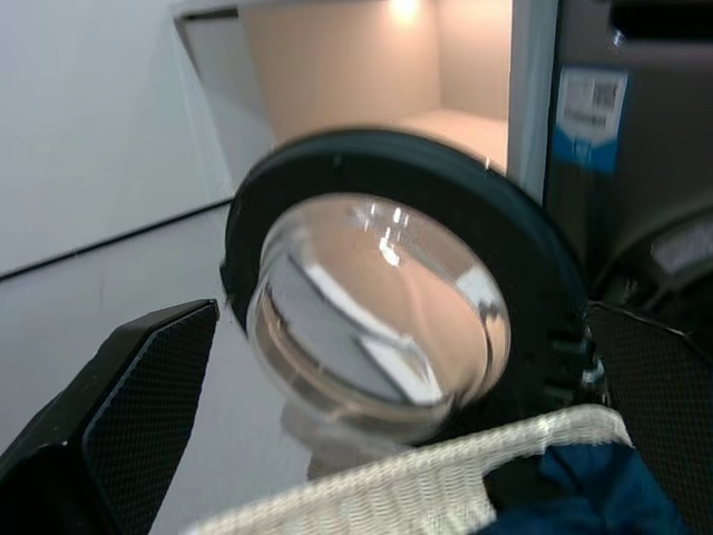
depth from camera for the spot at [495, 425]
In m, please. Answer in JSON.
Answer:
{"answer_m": 0.498}
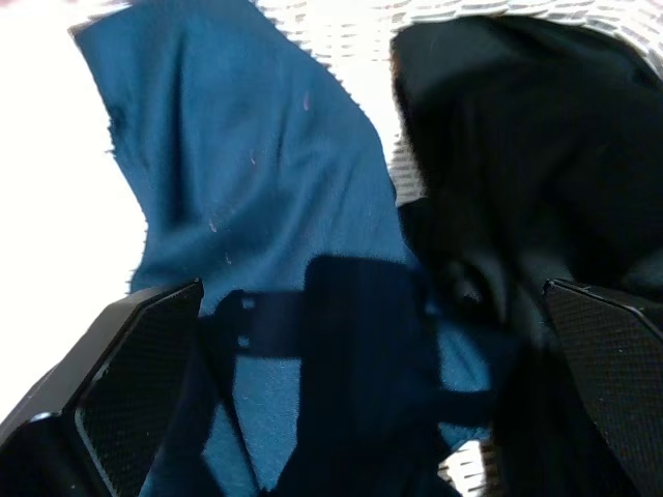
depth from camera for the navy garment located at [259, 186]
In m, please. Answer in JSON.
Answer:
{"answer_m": 0.137}
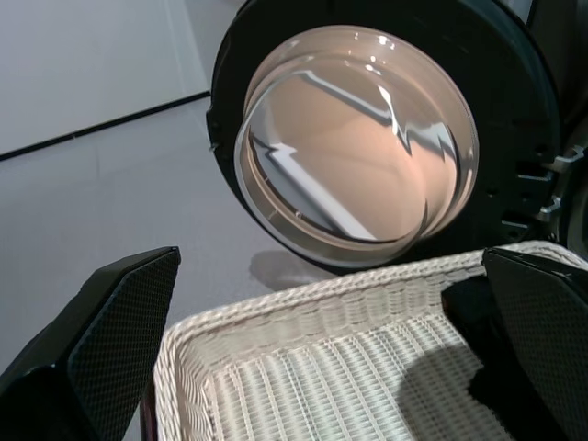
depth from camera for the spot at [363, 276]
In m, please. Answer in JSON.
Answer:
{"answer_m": 0.353}
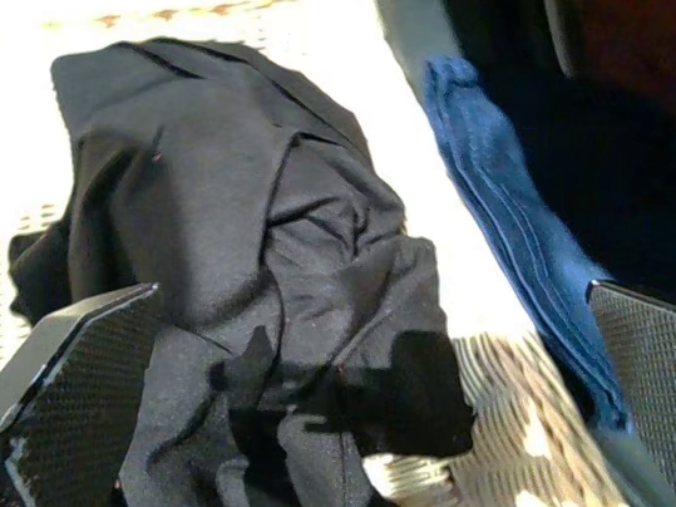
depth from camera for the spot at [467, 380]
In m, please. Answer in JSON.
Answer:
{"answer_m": 0.182}
